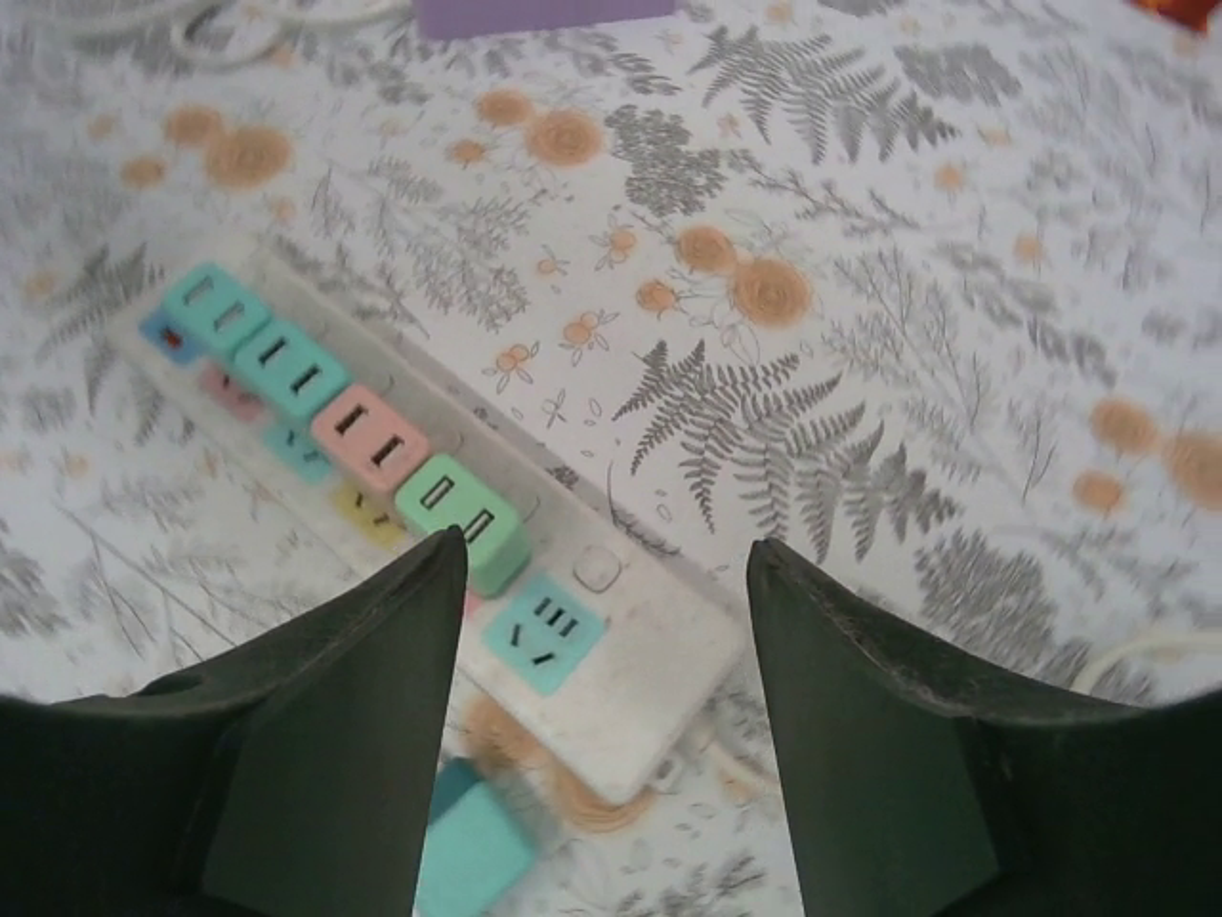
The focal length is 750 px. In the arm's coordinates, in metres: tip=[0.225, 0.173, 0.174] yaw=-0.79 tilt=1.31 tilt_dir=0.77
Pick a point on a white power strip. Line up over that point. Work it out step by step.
White power strip: pixel (669, 644)
Where the gripper would land: (596, 670)
Offset right in the picture: about 0.026 m
Offset up in the picture: about 0.009 m
Picture right, in the arm's axes = (cos(yaw), sin(yaw)) = (cos(-0.79), sin(-0.79)) = (0.704, -0.710)
Picture up, in the arm's axes = (-sin(yaw), cos(yaw)) = (0.710, 0.704)
Move = offset right * picture right + offset up * picture up = 0.026 * (0.704, -0.710) + 0.009 * (0.710, 0.704) = (0.025, -0.012) m
Goal = tip + move = (0.225, 0.173) + (0.025, -0.012) = (0.250, 0.161) m
Distance to move = sqrt(0.025^2 + (-0.012)^2) = 0.028 m
Lined up before moving (within 0.02 m)? 0.028 >= 0.02, so no
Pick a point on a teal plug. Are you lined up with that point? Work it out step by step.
Teal plug: pixel (478, 854)
Where the gripper would land: (596, 670)
Offset right in the picture: about -0.039 m
Offset up in the picture: about -0.060 m
Picture right, in the arm's axes = (cos(yaw), sin(yaw)) = (cos(-0.79), sin(-0.79)) = (0.704, -0.710)
Picture up, in the arm's axes = (-sin(yaw), cos(yaw)) = (0.710, 0.704)
Move = offset right * picture right + offset up * picture up = -0.039 * (0.704, -0.710) + (-0.060) * (0.710, 0.704) = (-0.070, -0.015) m
Goal = tip + move = (0.225, 0.173) + (-0.070, -0.015) = (0.155, 0.158) m
Distance to move = sqrt((-0.070)^2 + (-0.015)^2) = 0.072 m
Lined up (within 0.02 m)? 0.072 >= 0.02, so no
